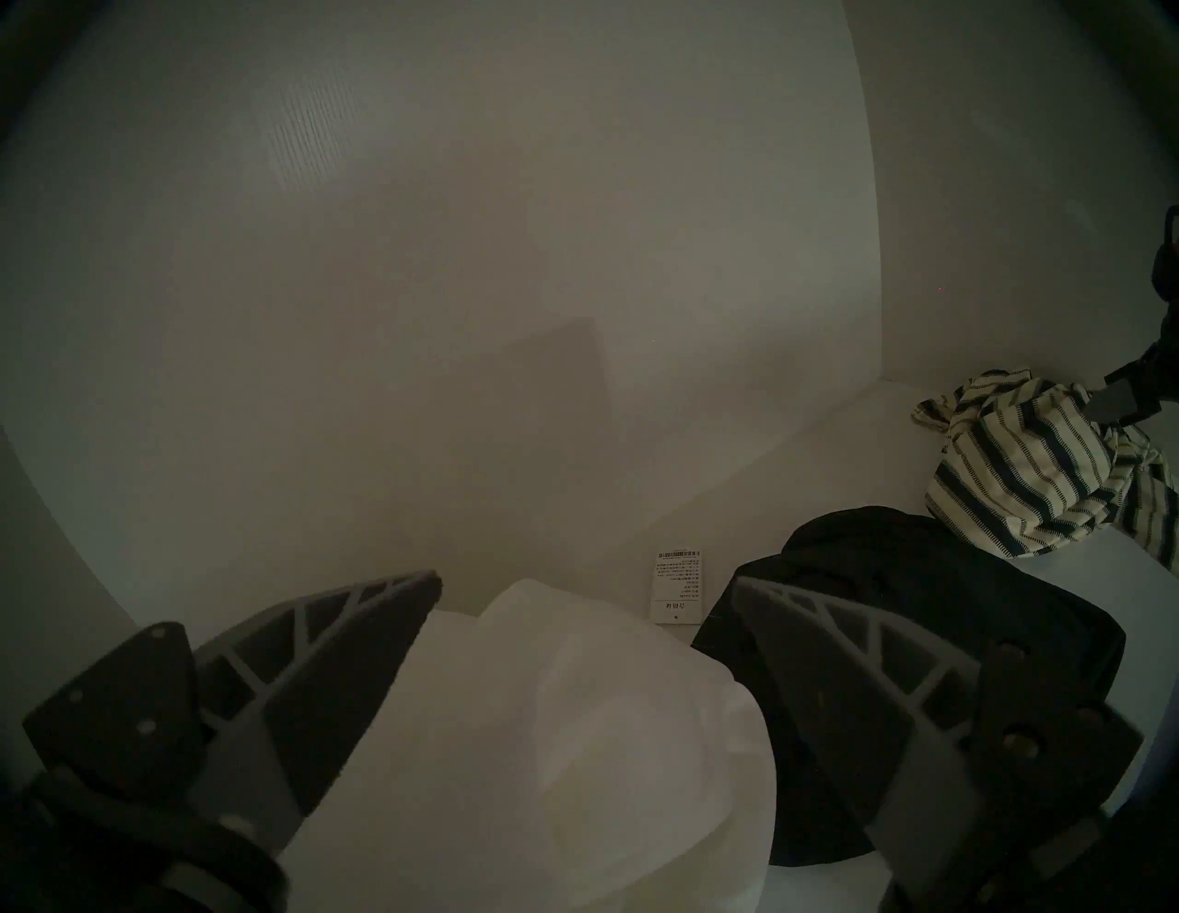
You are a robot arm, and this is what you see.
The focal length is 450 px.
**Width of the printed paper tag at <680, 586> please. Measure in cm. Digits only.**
5.2

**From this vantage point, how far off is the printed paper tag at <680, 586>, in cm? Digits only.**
45.5

